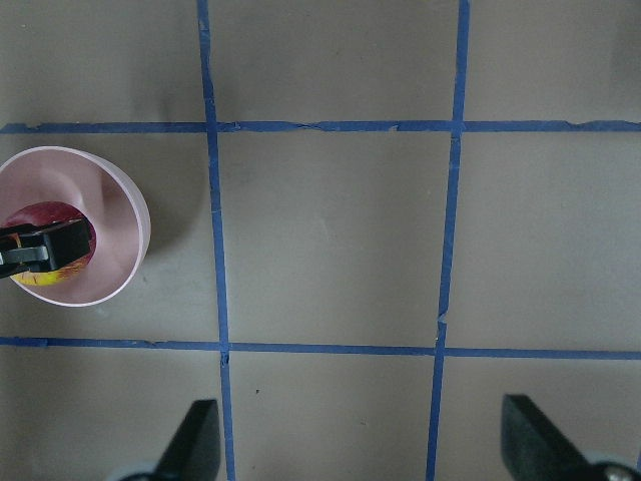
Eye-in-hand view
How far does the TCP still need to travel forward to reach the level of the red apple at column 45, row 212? 25.7 cm
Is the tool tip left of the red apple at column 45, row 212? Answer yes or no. no
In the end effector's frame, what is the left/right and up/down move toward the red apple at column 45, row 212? 25.9 cm to the left and 5.9 cm up
